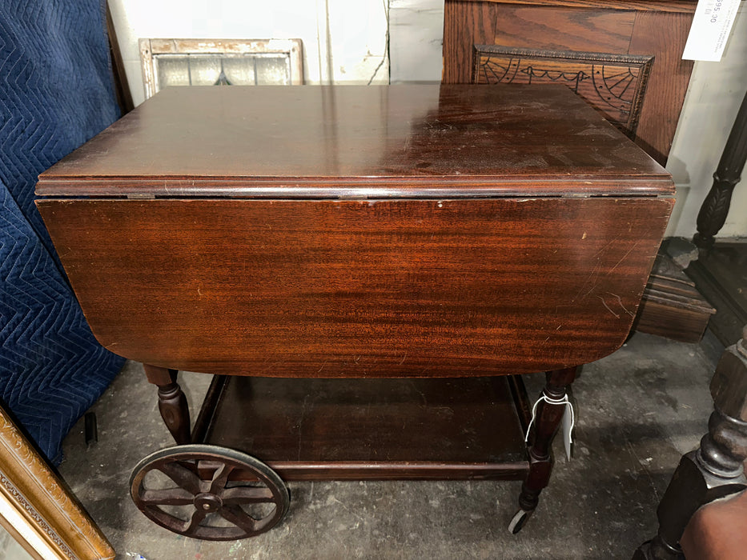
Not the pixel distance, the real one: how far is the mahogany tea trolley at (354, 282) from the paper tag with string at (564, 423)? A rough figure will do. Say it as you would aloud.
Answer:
Four hundred thirty-six millimetres
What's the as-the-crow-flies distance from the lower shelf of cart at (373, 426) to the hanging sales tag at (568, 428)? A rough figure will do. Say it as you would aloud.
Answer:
Three hundred one millimetres
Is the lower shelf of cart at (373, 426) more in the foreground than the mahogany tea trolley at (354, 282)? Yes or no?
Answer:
No
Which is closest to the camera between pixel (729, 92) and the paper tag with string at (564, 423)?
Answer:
The paper tag with string at (564, 423)
